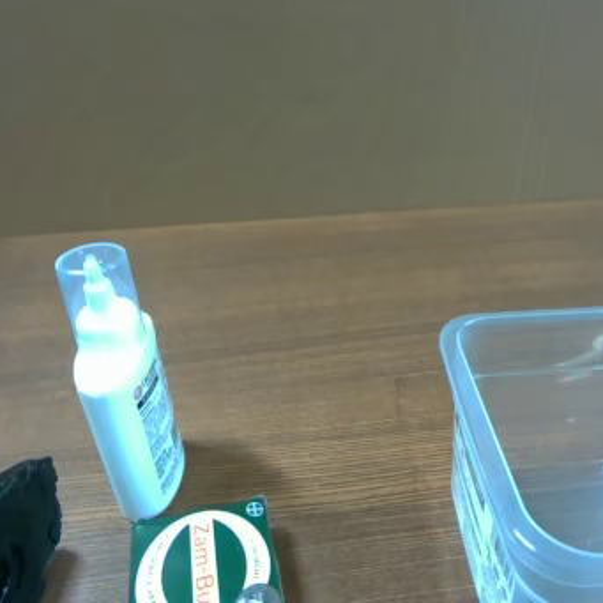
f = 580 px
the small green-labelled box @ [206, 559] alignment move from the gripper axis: 6 centimeters left / 14 centimeters down
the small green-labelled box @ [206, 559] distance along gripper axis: 9 centimeters
